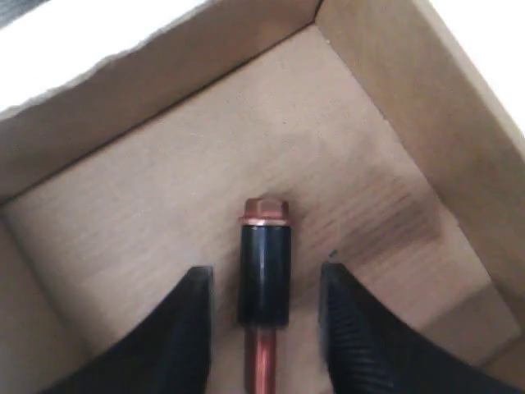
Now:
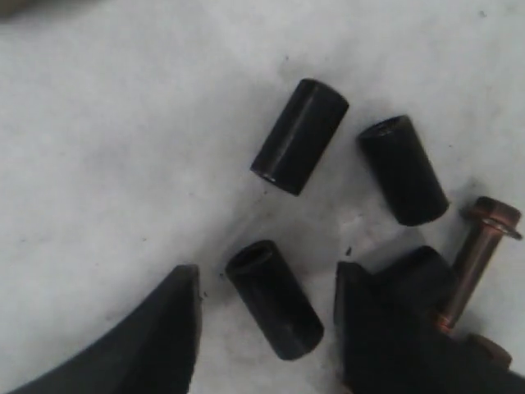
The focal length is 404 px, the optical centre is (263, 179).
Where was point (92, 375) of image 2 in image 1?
on the gripper
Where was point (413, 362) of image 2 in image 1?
on the gripper
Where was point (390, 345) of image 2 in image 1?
on the gripper
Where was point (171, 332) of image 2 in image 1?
on the gripper
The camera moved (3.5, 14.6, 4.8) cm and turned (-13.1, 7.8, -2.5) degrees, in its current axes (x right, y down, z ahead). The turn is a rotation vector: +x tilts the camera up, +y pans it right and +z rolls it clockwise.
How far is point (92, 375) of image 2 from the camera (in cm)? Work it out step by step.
Same point in image 1: it moves with the camera, so can't triangulate
Depth by eye ≈ 6.6 cm
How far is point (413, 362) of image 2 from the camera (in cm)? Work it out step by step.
Same point in image 1: it moves with the camera, so can't triangulate
Depth by eye ≈ 6.8 cm
